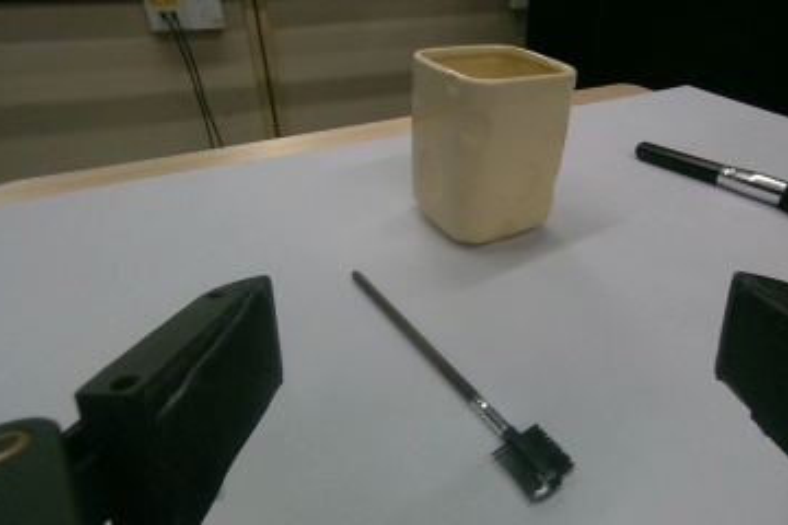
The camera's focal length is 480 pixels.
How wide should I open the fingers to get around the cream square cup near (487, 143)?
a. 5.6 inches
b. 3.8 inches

b. 3.8 inches

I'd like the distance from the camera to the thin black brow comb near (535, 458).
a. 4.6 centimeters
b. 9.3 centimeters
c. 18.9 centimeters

c. 18.9 centimeters

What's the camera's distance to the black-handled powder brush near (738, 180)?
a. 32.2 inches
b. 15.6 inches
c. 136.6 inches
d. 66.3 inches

b. 15.6 inches

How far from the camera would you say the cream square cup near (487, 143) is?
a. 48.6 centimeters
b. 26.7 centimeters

b. 26.7 centimeters

